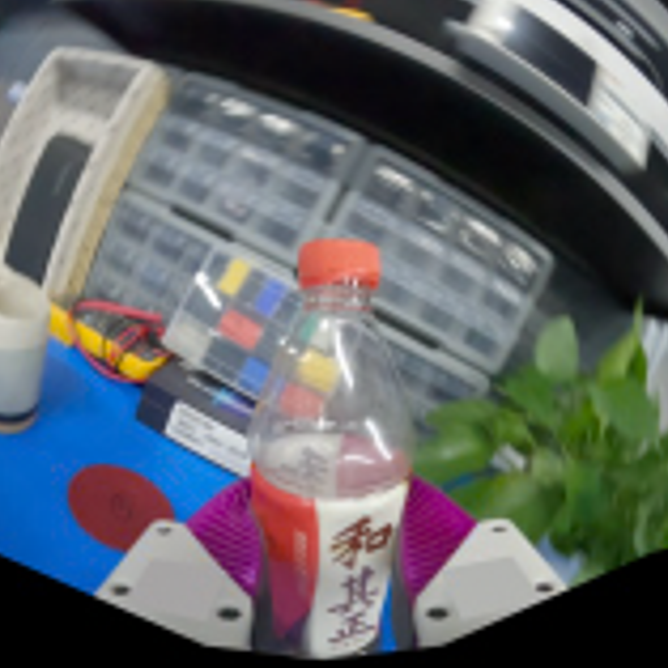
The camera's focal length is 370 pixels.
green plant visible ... Y.
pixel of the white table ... Not in this picture.
